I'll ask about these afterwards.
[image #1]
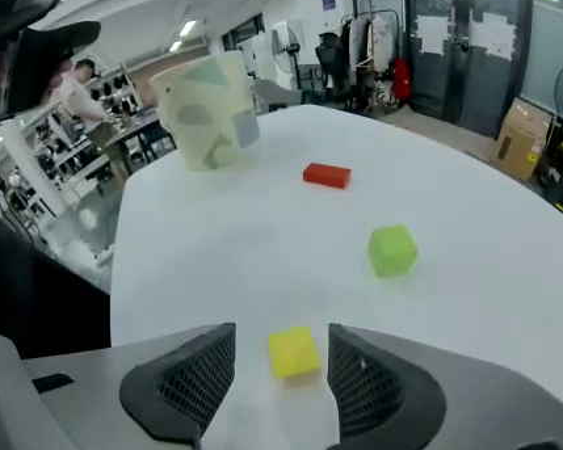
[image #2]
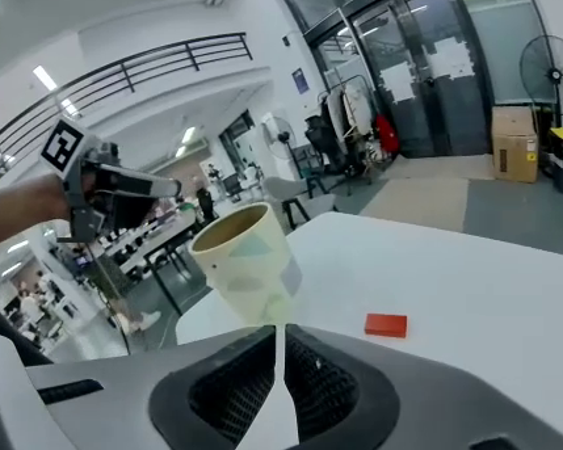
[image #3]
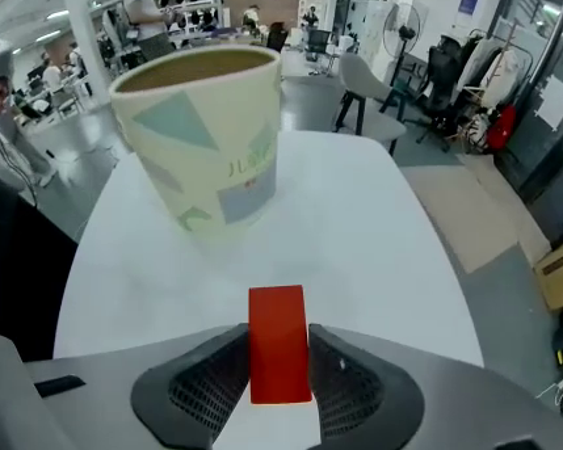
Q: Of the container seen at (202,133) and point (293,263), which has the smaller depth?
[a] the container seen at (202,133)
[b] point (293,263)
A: [a] the container seen at (202,133)
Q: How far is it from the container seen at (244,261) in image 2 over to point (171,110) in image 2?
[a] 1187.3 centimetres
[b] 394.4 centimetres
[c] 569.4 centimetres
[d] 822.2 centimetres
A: [b] 394.4 centimetres
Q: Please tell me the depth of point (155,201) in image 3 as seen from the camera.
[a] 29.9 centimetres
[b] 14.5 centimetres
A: [a] 29.9 centimetres
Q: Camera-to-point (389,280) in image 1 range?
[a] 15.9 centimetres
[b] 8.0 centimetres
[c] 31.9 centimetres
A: [a] 15.9 centimetres
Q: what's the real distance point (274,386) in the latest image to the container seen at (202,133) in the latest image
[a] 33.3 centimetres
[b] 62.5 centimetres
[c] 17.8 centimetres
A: [c] 17.8 centimetres
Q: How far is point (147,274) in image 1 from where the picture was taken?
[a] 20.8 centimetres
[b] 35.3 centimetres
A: [a] 20.8 centimetres
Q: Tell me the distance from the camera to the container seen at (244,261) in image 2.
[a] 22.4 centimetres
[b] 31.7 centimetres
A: [b] 31.7 centimetres
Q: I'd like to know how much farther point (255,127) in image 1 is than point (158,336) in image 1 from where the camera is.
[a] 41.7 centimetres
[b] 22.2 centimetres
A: [b] 22.2 centimetres
